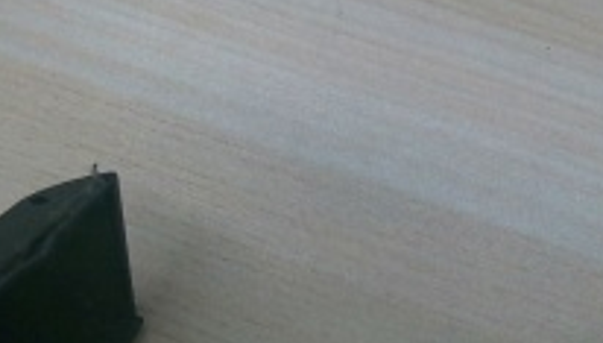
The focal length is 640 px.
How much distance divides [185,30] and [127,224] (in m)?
0.040

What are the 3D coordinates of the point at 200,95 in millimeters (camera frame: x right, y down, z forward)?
(-18, -14, 118)

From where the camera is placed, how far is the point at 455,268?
99 mm

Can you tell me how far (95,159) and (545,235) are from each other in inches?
3.04

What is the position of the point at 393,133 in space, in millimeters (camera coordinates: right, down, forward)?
(16, -7, 110)

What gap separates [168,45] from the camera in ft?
0.405

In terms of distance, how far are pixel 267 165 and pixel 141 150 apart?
0.88 inches

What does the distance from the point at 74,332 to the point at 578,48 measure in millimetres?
95

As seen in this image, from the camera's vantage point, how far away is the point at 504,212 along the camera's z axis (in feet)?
0.333

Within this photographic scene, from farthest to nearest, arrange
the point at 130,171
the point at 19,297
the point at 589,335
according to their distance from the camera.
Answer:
1. the point at 130,171
2. the point at 589,335
3. the point at 19,297

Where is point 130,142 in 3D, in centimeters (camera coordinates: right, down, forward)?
(-2.9, -0.5, 11.5)

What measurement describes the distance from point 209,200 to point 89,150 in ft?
0.079

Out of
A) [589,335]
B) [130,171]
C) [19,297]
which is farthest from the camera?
[130,171]

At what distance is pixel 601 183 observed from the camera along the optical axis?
102 millimetres

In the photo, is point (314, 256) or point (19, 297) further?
point (314, 256)

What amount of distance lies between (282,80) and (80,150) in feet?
0.122

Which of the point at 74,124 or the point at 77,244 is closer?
the point at 77,244

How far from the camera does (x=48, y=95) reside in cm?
12.1

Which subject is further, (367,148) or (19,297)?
(367,148)

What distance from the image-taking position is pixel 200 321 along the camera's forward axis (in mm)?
100

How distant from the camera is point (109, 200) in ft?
0.266

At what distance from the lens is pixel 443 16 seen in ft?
0.393

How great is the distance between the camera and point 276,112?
4.49 inches
